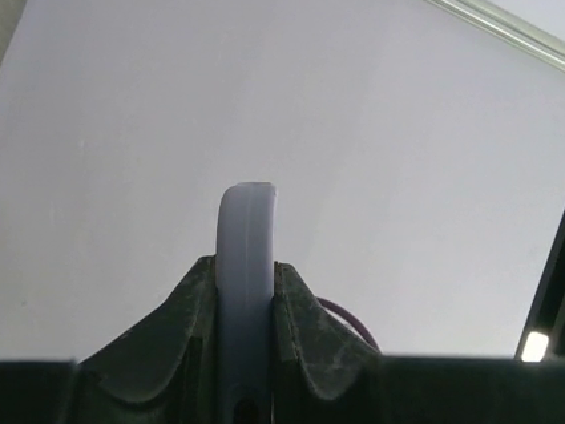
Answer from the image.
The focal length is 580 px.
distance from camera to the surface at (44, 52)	755mm
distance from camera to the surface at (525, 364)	36mm
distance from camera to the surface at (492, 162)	979mm
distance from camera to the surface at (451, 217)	962mm
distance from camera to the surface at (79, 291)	790mm
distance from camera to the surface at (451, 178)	957mm
